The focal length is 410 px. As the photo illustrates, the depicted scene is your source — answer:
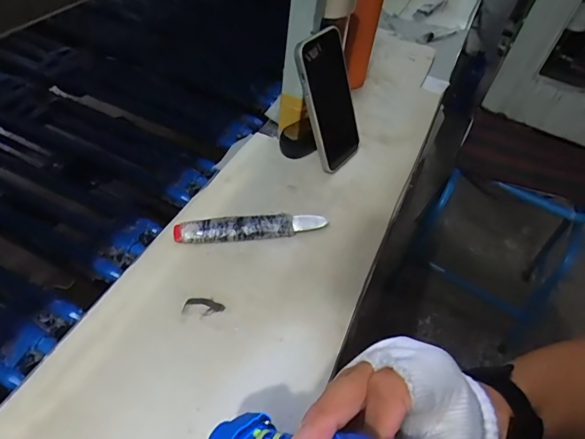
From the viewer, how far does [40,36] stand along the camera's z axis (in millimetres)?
771

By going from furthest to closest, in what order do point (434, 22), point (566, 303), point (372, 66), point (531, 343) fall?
point (566, 303)
point (531, 343)
point (434, 22)
point (372, 66)

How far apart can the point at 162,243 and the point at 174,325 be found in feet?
0.309

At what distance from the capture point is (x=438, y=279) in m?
1.446

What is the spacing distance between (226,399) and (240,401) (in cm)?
1.2

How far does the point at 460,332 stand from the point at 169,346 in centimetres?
110.6

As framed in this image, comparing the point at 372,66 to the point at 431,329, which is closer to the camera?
the point at 372,66

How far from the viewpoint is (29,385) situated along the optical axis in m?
0.330

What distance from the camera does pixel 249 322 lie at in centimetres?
38.3

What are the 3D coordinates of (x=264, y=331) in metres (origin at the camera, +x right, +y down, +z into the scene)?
(-0.026, 0.103, 0.379)

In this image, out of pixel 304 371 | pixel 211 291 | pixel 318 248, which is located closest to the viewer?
pixel 304 371

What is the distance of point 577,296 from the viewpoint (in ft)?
5.535

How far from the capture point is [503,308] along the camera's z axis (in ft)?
3.943

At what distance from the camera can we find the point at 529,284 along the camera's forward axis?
1.684 metres

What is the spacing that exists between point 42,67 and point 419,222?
4.470ft

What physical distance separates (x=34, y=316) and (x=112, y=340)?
0.142m

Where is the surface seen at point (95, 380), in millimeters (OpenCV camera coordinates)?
(-162, 132, 336)

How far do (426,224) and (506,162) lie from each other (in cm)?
67.1

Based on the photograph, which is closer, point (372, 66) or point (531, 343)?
point (372, 66)

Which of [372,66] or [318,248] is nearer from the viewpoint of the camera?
[318,248]

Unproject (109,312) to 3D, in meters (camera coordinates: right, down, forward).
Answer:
(-0.172, 0.087, 0.385)

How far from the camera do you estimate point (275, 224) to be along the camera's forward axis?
444 mm

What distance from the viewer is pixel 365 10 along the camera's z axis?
0.541 m
